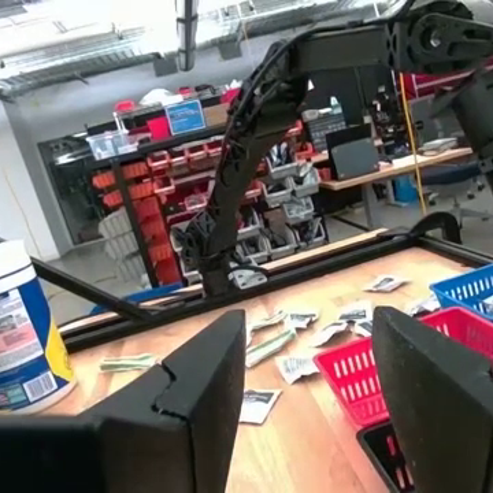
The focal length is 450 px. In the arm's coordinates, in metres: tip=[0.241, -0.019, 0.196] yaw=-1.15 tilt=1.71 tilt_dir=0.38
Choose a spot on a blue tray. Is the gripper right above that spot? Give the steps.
Blue tray: at (462, 292)
Spot straight below the gripper: below the picture
Offset right in the picture ~ 0.170 m
Offset up in the picture ~ 0.363 m
Picture right, in the arm's axes = (cos(yaw), sin(yaw)) = (cos(-1.15), sin(-1.15)) = (0.408, -0.913)
Picture up, in the arm's axes = (-sin(yaw), cos(yaw)) = (0.913, 0.408)
Move = offset right * picture right + offset up * picture up = 0.170 * (0.408, -0.913) + 0.363 * (0.913, 0.408) = (0.401, -0.007) m
Target = tip + move = (0.241, -0.019) + (0.401, -0.007) = (0.642, -0.026) m
Length of the move = sqrt(0.401**2 + (-0.007)**2) = 0.401 m
Lined up (within 0.02 m)? 0.401 >= 0.02, so no
